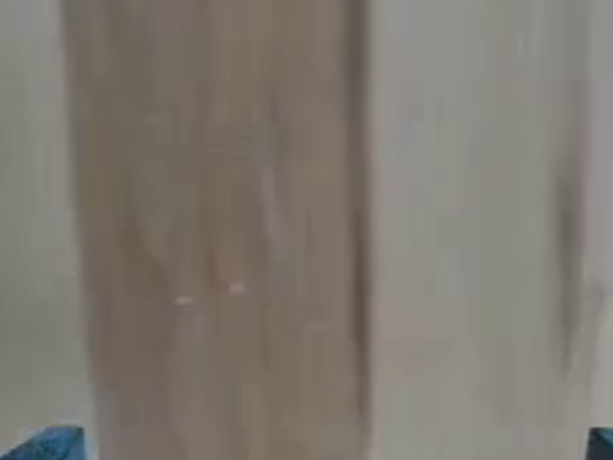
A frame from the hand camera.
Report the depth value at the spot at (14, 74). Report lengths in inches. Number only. 4.8
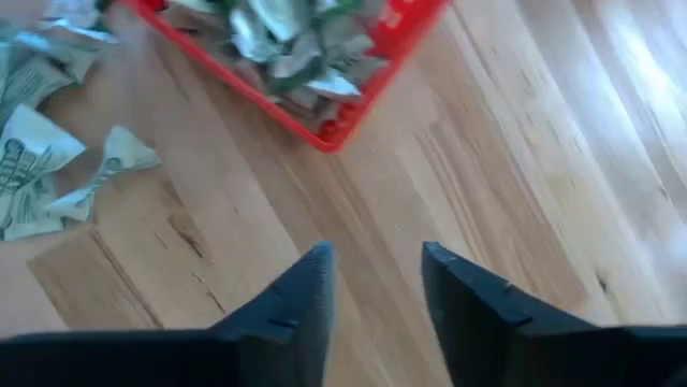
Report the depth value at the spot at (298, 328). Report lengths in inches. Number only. 2.4
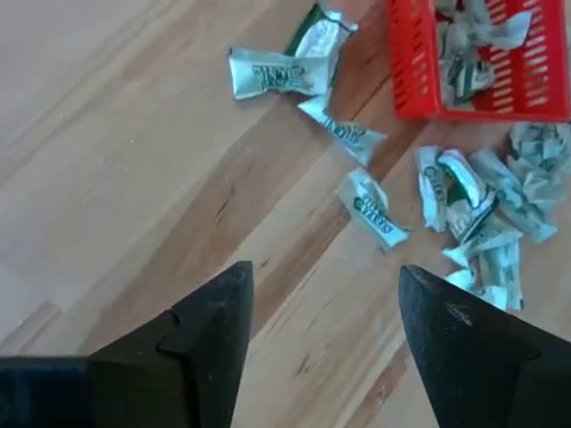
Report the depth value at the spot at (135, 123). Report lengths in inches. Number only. 8.3
